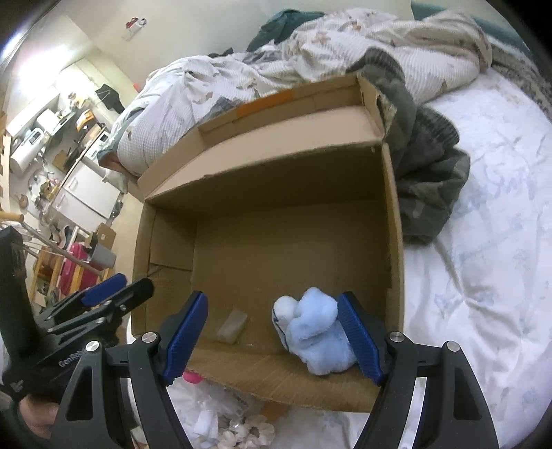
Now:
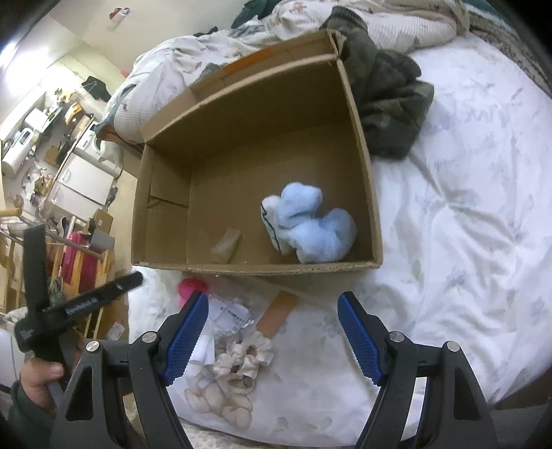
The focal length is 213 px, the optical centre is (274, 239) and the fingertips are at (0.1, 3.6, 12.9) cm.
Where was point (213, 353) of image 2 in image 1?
[216, 427]
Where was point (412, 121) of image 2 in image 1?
[445, 206]
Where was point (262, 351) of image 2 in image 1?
[264, 434]
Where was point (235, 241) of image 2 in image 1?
[242, 325]
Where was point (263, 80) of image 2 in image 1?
[285, 158]
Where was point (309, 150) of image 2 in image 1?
[331, 234]
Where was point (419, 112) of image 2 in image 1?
[454, 196]
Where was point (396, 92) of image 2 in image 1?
[434, 169]
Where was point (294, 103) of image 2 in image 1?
[319, 182]
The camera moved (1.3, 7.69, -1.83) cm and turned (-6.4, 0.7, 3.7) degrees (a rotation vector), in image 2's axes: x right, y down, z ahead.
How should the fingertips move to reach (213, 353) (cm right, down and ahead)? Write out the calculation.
In image 1: (216, 427)
Lens distortion: too large to triangulate
Depth by eye ≈ 20.9 cm
Right of the camera ≈ -7.0 cm
Down from the camera ≈ 12.9 cm
Offset = (right, down, depth) − fingertips = (-7.0, 12.9, 20.9) − (0.1, 3.6, 12.9) = (-7.1, 9.3, 8.0) cm
Between the fingers? no
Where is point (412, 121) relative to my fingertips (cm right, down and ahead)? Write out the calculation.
In image 1: (445, 206)
Lens distortion: too large to triangulate
Depth by eye ≈ 18.5 cm
Right of the camera ≈ 16.5 cm
Down from the camera ≈ -14.2 cm
Offset = (right, down, depth) − fingertips = (16.5, -14.2, 18.5) − (0.1, 3.6, 12.9) = (16.4, -17.8, 5.6) cm
Between the fingers? no
